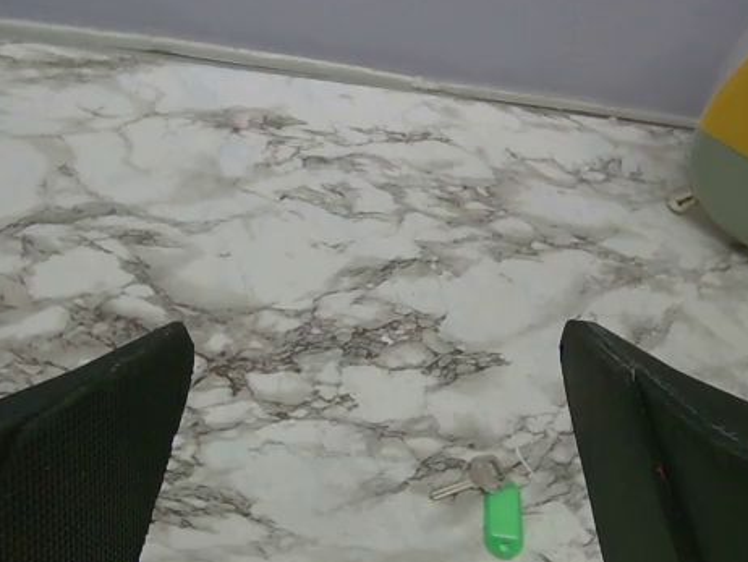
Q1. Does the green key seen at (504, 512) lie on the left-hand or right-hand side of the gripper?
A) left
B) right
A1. B

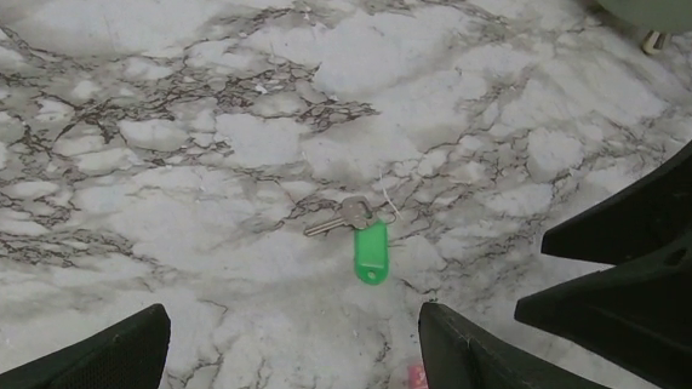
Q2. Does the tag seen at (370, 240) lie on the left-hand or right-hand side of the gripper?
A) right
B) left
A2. A

